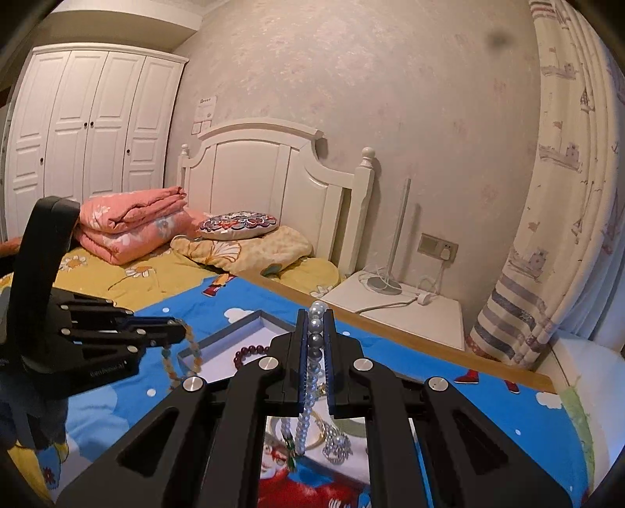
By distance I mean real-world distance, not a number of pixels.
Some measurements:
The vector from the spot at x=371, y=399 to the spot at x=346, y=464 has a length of 21.0 cm.
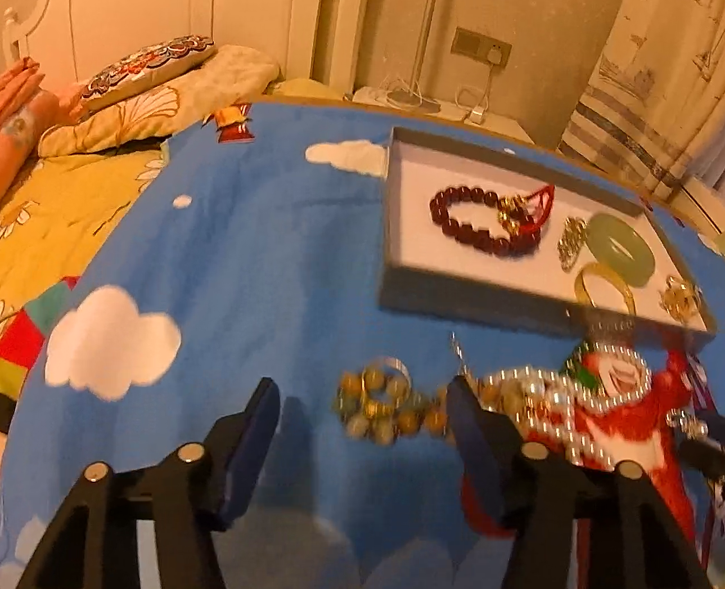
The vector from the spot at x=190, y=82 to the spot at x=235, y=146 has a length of 54.1 cm.
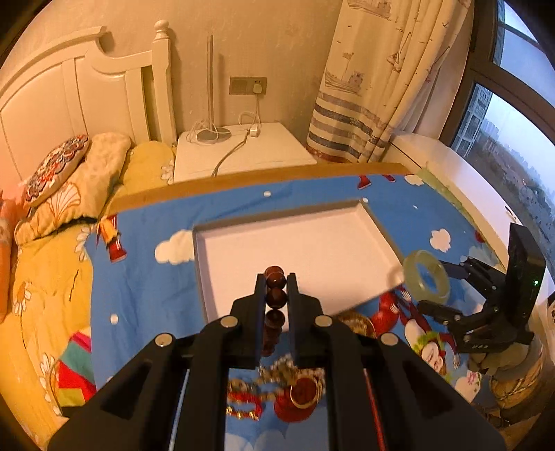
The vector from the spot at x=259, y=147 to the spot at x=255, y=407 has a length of 82.0 cm.
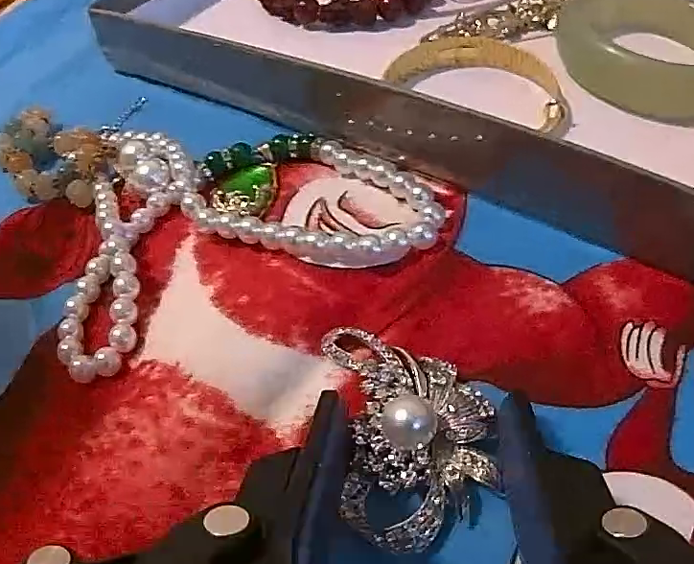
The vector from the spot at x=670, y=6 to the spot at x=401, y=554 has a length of 22.7 cm.
